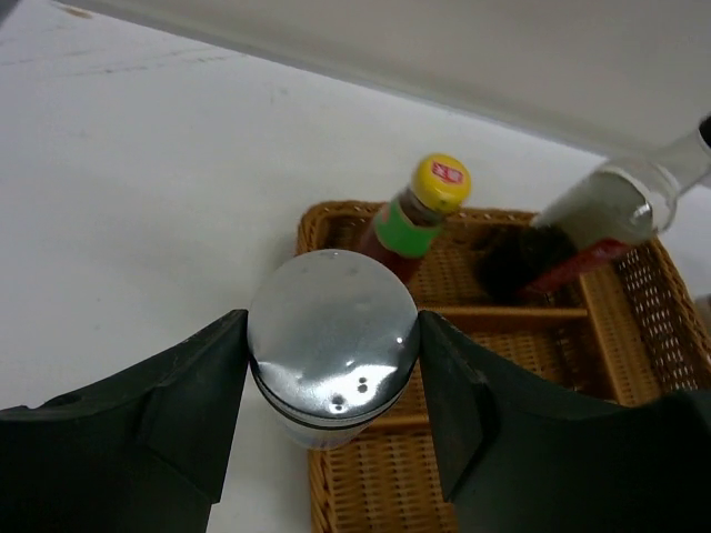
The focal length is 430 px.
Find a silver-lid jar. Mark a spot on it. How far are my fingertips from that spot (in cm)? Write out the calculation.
Where the fingertips would meet: at (333, 320), depth: about 14.9 cm
Silver-lid jar: at (331, 358), depth: about 12.8 cm
Ahead = object depth - fingertip depth = 12.8 - 14.9 = -2.1 cm
Right of the fingertips: about 0.0 cm
Down from the fingertips: about 0.9 cm
Total distance = sqrt(ahead^2 + right^2 + down^2) = sqrt((-2.1)^2 + 0.0^2 + 0.9^2) = 2.3 cm
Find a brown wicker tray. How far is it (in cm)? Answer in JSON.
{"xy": [556, 366], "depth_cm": 42.6}
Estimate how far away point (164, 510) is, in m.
0.083
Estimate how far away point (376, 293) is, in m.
0.141
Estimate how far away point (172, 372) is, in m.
0.091
